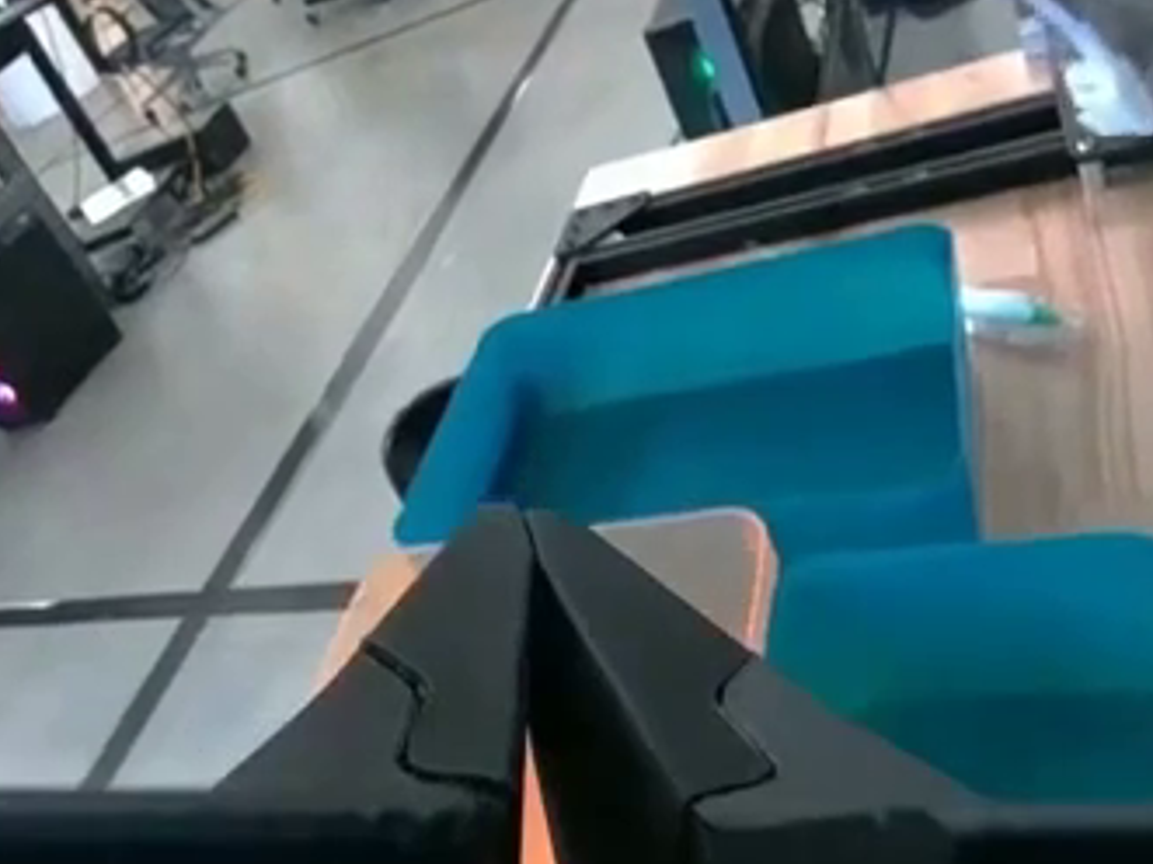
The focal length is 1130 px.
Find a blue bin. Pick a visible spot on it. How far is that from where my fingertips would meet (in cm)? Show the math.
Where the fingertips would meet: at (534, 580), depth ~ 11.0 cm
Blue bin: at (757, 384), depth ~ 60.9 cm
Ahead = object depth - fingertip depth = 60.9 - 11.0 = 49.9 cm
Right of the fingertips ~ 16.7 cm
Down from the fingertips ~ -1.8 cm
Total distance = sqrt(ahead**2 + right**2 + down**2) = sqrt(49.9**2 + 16.7**2 + (-1.8)**2) = 52.7 cm
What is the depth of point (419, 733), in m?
0.064
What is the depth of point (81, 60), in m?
5.540
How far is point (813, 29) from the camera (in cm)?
235.3
